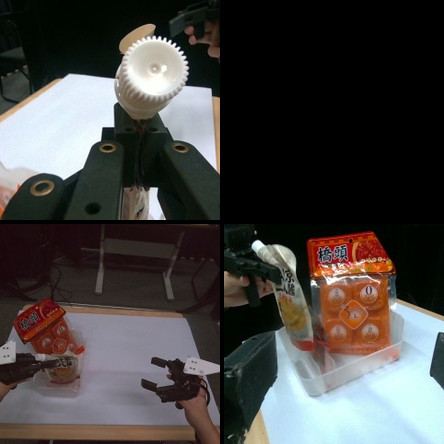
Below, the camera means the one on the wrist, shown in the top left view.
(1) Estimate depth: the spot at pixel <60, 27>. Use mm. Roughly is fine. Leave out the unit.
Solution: 1427
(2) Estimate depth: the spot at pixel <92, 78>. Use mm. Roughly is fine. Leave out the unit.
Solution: 724
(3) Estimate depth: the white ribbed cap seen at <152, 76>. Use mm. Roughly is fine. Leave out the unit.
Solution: 74
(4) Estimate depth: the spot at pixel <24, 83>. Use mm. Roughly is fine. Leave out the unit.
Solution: 2316
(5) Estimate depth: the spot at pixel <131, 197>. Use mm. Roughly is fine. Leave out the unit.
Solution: 90
